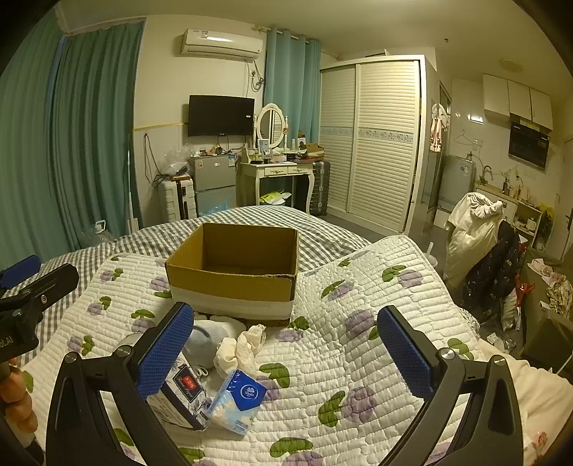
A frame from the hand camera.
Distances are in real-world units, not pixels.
<question>Say how far pixel [460, 241] is from pixel [389, 226]. Round it. Say it as you would aloud.</question>
<answer>one hundred fifteen centimetres</answer>
<question>Out of pixel [460, 241] and pixel [217, 241], which is closer in?</question>
<answer>pixel [217, 241]</answer>
<question>How far into the scene is pixel [309, 156], counting from the camera? Round it. Say it as you would aloud.</question>
<answer>two hundred thirty-six centimetres</answer>
<question>How far away does pixel [395, 218] sit from the point where this was shot? Round it. Say it as you would aloud.</question>
<answer>two hundred seventeen centimetres</answer>
